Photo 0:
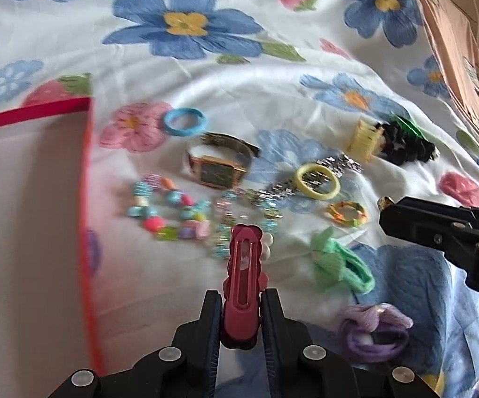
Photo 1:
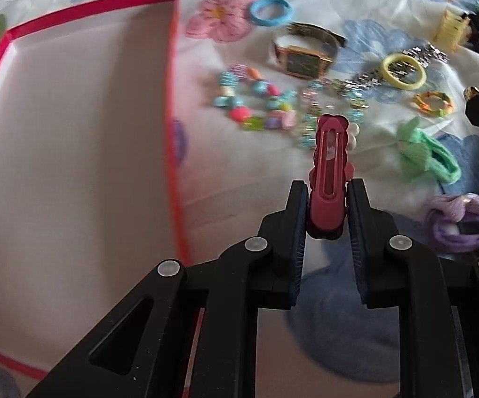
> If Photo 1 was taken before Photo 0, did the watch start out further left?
no
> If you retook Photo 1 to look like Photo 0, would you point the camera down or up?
up
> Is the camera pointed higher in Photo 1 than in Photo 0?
no
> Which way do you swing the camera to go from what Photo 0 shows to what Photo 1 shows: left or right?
left
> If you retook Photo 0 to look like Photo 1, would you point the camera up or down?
down
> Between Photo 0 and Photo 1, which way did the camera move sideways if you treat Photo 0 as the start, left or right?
left
